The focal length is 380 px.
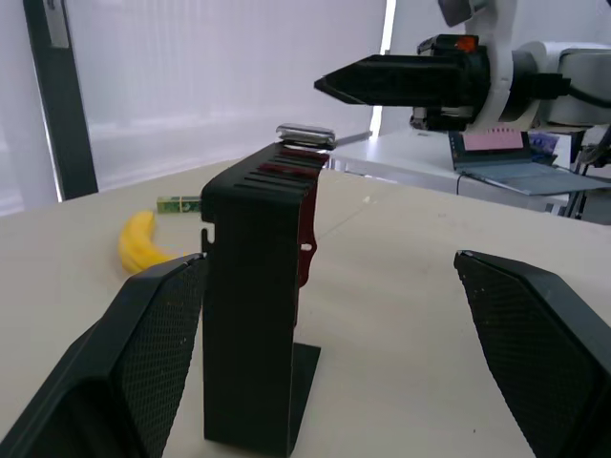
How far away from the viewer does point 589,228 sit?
0.620m

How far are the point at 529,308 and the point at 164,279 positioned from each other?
7.2cm

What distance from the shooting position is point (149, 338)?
0.219 feet

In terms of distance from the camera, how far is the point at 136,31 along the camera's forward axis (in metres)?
0.765

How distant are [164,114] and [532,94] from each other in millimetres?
792

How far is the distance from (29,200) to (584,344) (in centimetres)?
83.8

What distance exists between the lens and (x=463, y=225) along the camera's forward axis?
59.7 centimetres

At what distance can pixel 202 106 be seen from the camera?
3.094 feet

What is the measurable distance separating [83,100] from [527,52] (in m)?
0.744

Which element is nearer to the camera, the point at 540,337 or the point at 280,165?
the point at 540,337

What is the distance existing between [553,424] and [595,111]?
0.275 meters

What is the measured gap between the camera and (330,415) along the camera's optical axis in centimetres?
25.7

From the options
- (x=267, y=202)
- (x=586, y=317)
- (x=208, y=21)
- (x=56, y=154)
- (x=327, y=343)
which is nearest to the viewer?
(x=586, y=317)

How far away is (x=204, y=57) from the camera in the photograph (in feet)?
3.004

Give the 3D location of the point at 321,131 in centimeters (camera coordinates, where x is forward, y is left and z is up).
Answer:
(22.4, -1.1, 5.8)

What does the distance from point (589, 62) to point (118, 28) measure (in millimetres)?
791

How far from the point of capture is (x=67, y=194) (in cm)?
71.6

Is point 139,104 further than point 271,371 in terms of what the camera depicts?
Yes

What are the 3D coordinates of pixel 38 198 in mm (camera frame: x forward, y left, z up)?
(699, 497, 56)

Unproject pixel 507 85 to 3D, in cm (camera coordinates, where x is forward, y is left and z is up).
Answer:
(24.9, -13.7, 9.7)

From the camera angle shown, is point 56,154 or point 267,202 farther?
point 56,154

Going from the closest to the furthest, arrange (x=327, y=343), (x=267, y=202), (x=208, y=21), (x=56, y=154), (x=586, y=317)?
(x=586, y=317) < (x=267, y=202) < (x=327, y=343) < (x=56, y=154) < (x=208, y=21)

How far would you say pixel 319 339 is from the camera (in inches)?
13.02
